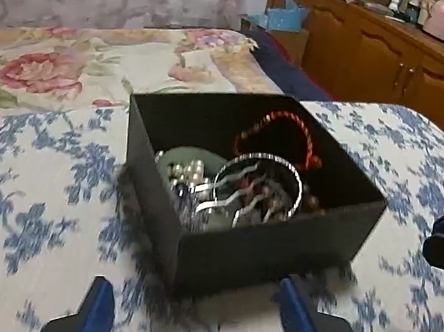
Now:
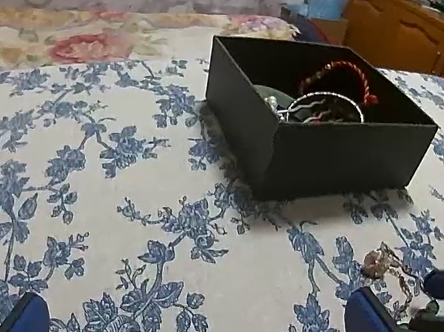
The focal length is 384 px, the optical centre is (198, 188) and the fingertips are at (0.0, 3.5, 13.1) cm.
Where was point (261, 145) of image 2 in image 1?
[169, 246]
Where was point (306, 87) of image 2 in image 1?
[241, 145]
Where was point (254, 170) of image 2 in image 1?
[167, 265]
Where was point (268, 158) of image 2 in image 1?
[175, 263]
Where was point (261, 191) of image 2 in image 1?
[174, 288]
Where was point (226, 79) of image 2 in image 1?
[141, 151]
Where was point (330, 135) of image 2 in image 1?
[248, 235]
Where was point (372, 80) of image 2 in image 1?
[316, 137]
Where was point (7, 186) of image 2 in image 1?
out of view
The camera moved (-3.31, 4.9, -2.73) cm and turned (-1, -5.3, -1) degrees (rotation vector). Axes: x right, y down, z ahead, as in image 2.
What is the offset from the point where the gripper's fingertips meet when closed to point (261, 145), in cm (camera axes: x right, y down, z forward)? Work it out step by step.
In image 1: (169, 246)
Lens distortion: small
With the camera's turn undone = (169, 246) rotated by (1, 5.3, 1) degrees = (204, 239)
Shift in y = 239 - 145 = 94 px
Pixels from centre = 239 - 188 = 51 px
Depth = (focal length × move down - pixels from centre × move ahead) / shift = (384 × 4.9 - 51 × (-2.73)) / 94 = (1881.6 - (-139.23)) / 94 = 2020.83 / 94 = 21.5 cm
Right of the camera = (x - centre x) × depth / focal length = (261 - 198) × 21.5 / 384 = 3.5 cm
Down from the camera = (y - centre y) × depth / focal length = (145 - 188) × 21.5 / 384 = -2.4 cm
Offset = (right, down, depth) - fingertips = (3.5, -2.4, 21.5) - (0.0, 3.5, 13.1) = (3.5, -5.9, 8.4) cm
Is that point where the fingertips would close? no
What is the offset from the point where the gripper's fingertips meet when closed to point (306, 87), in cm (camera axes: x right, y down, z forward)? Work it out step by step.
In image 1: (241, 145)
Lens distortion: too large to triangulate
Estimated depth ≈ 32.1 cm
Right of the camera ≈ 9.5 cm
Down from the camera ≈ -8.9 cm
Offset = (right, down, depth) - fingertips = (9.5, -8.9, 32.1) - (0.0, 3.5, 13.1) = (9.5, -12.4, 19.0) cm
Is that point where the fingertips would close? no
